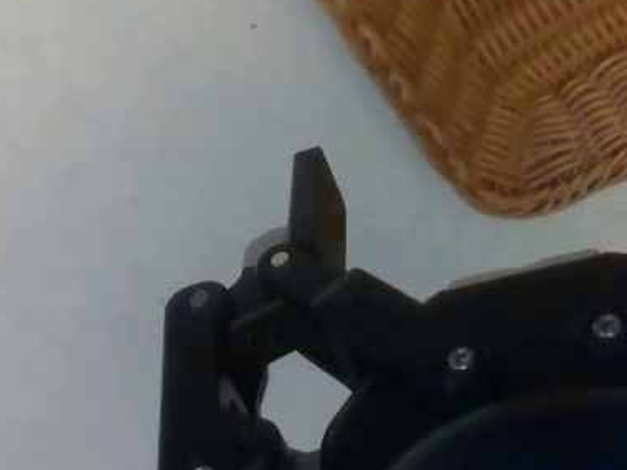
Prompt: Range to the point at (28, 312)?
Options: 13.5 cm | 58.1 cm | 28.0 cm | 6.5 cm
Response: 58.1 cm

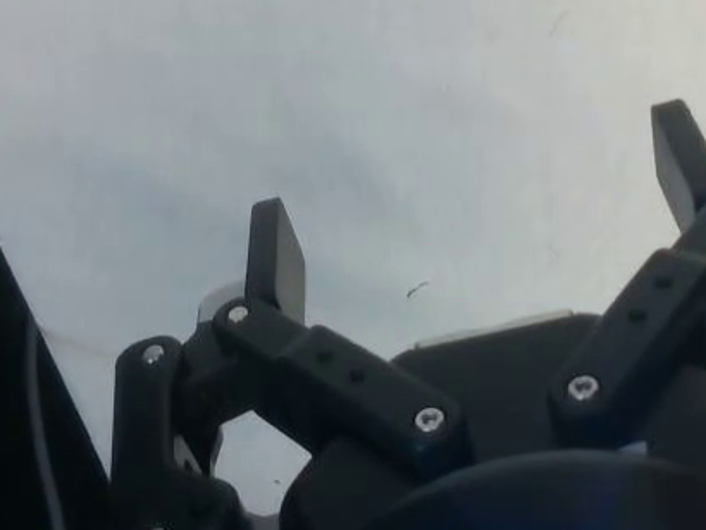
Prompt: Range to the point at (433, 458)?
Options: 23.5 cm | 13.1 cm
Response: 13.1 cm

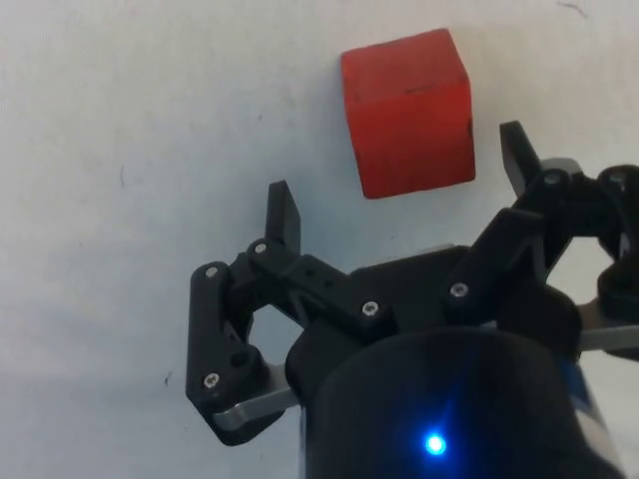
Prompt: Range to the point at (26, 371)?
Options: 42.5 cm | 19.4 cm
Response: 42.5 cm

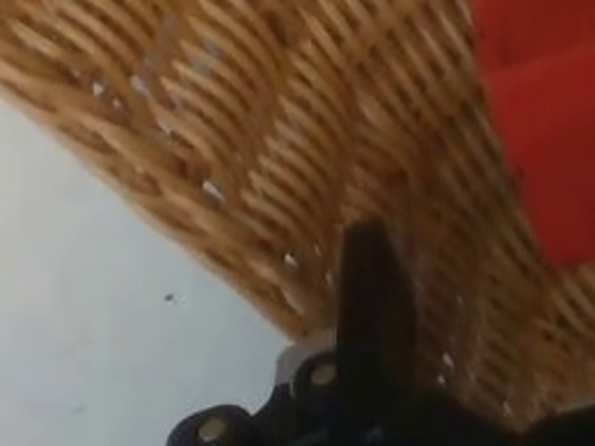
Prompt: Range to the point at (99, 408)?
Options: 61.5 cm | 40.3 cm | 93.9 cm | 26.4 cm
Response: 40.3 cm

